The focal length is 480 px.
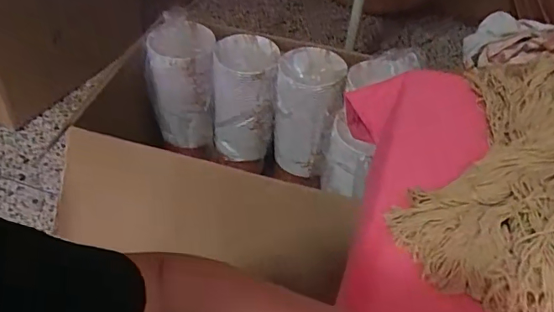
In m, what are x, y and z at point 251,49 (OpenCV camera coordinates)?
(-0.064, -0.266, 1.193)

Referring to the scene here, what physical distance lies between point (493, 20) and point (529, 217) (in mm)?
957

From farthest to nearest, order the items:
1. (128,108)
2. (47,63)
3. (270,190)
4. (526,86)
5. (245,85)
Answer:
(47,63)
(128,108)
(245,85)
(270,190)
(526,86)

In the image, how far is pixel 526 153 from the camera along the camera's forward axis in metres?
0.458

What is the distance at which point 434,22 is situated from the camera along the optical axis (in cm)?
236.9

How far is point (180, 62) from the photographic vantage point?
3.838ft

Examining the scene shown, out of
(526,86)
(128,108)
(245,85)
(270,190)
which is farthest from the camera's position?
(128,108)

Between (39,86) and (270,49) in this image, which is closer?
(270,49)

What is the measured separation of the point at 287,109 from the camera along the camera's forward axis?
1.206 metres

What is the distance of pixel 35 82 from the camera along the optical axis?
1.591 metres

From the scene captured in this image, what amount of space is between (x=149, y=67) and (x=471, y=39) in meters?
0.822

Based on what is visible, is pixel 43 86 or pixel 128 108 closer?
pixel 128 108

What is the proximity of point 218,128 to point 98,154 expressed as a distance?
0.392m

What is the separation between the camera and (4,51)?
1.538 m

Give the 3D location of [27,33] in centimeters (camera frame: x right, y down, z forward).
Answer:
(-80.4, -39.3, 154.7)

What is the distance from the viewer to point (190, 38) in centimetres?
124.0

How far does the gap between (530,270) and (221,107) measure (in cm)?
95.9

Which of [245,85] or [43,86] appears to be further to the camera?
[43,86]

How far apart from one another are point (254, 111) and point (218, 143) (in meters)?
0.159

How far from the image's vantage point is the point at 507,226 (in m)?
0.426

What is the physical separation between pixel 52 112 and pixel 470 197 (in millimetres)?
1555

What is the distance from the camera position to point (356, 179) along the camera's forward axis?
101.5 centimetres

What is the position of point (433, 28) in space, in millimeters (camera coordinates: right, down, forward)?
(778, -632, 2387)
